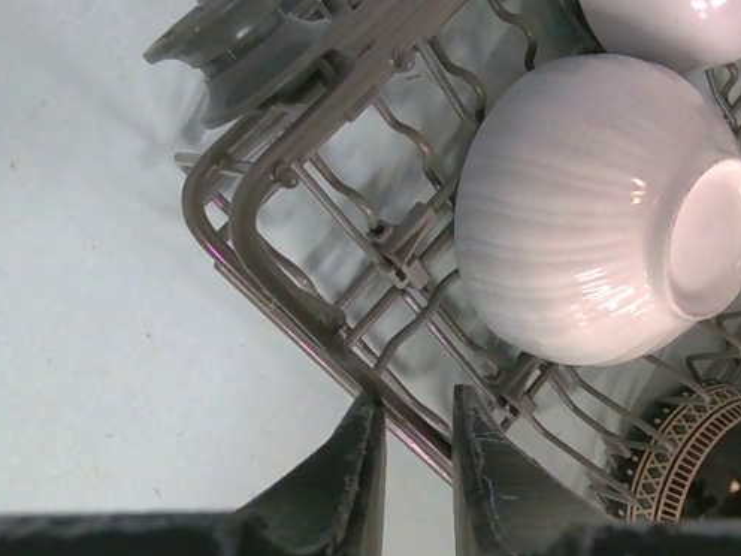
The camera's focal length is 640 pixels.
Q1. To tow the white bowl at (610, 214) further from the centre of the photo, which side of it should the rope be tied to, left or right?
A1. right

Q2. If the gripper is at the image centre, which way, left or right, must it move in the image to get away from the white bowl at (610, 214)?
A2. left

